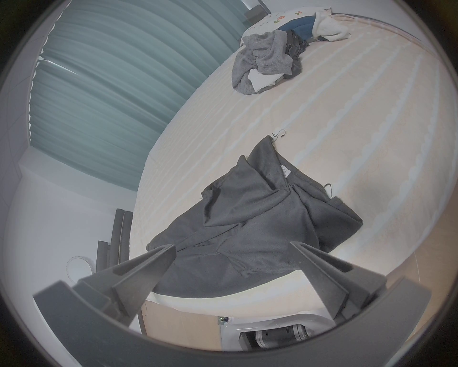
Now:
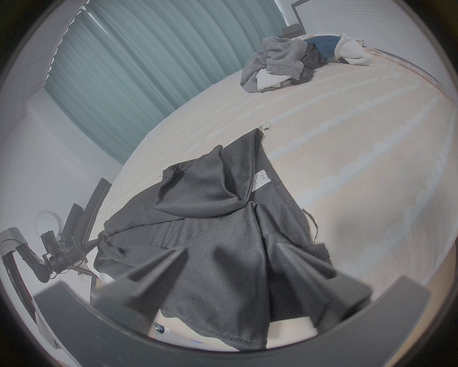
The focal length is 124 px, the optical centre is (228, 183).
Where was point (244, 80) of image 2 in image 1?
[236, 83]
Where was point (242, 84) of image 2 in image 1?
[235, 87]
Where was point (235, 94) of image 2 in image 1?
[232, 99]
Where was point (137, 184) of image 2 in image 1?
[167, 208]
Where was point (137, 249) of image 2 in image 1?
[203, 266]
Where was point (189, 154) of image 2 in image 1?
[215, 170]
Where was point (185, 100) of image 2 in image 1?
[174, 111]
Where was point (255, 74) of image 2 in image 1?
[246, 76]
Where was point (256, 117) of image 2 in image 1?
[267, 123]
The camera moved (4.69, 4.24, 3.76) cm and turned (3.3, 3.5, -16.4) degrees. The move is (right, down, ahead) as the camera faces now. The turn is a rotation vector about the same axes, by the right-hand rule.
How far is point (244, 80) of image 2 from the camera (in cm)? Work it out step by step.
In image 1: (236, 83)
Lens distortion: too large to triangulate
Depth ≈ 35.5 cm
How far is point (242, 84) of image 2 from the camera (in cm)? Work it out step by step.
In image 1: (235, 87)
Lens distortion: too large to triangulate
Depth ≈ 37.4 cm
